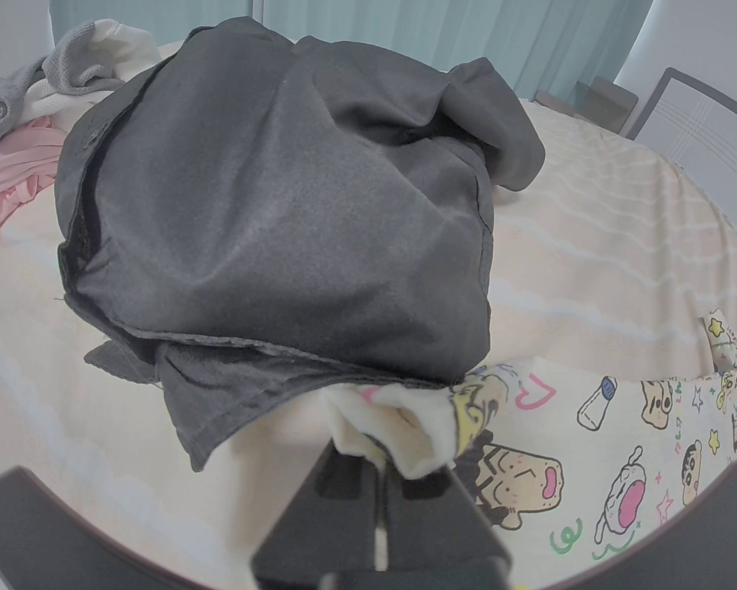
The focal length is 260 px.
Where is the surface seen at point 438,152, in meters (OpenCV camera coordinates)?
(0.035, -0.070, 0.115)

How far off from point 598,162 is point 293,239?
688mm

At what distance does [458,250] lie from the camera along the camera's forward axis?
0.266ft

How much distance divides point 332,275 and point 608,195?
1.642 ft

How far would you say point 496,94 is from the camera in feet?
0.438

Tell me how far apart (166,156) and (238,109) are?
0.094 ft

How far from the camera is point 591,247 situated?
0.207 m

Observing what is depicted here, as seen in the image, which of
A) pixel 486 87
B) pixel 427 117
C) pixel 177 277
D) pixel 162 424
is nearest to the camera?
pixel 177 277

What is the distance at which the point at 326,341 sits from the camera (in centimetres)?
6.9

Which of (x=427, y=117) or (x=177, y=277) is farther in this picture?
(x=427, y=117)

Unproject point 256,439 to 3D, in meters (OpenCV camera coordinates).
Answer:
(-0.043, 0.057, 0.092)

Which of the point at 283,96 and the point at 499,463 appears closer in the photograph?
the point at 283,96

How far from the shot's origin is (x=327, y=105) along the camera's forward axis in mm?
79

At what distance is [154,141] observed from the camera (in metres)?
0.059

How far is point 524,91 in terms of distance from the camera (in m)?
0.916

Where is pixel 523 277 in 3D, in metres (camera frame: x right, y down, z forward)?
(0.108, -0.010, 0.164)

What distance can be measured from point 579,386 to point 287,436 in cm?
15.0

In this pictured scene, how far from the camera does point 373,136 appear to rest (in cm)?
10.0

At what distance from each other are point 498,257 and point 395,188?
131mm

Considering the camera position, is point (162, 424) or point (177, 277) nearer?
point (177, 277)

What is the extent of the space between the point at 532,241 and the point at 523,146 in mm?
77

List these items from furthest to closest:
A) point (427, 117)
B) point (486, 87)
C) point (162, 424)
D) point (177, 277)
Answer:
point (486, 87) > point (427, 117) > point (162, 424) > point (177, 277)

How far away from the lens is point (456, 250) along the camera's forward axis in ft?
0.264
